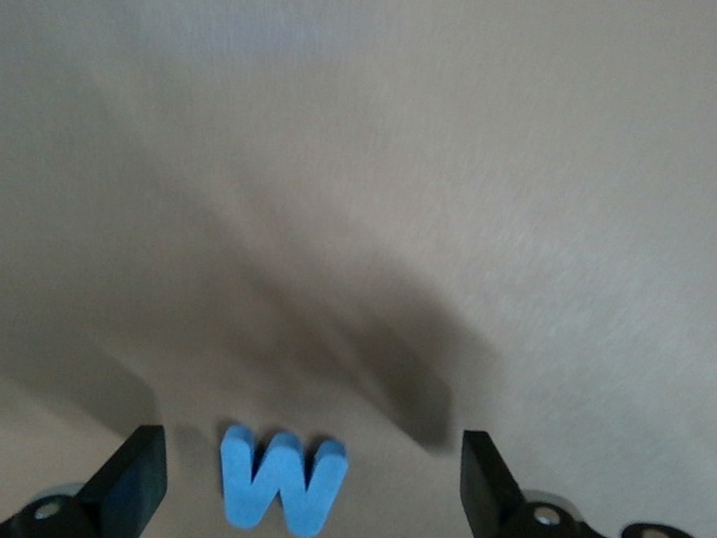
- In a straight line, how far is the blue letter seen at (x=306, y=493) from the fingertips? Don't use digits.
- thirteen millimetres
